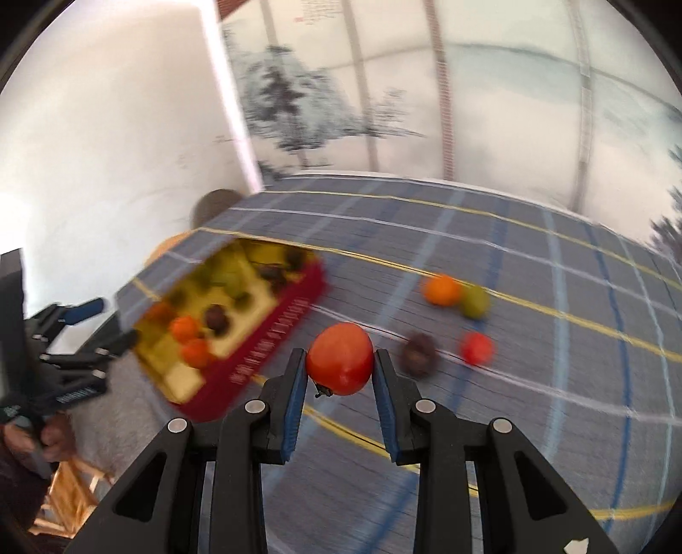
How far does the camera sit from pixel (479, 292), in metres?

0.242 metres

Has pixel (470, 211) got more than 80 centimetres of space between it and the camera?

Nope

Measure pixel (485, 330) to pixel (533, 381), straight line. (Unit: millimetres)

76 millimetres

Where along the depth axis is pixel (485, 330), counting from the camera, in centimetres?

24.0 centimetres

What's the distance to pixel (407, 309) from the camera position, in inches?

11.2 inches

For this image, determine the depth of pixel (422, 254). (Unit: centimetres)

35.3 centimetres

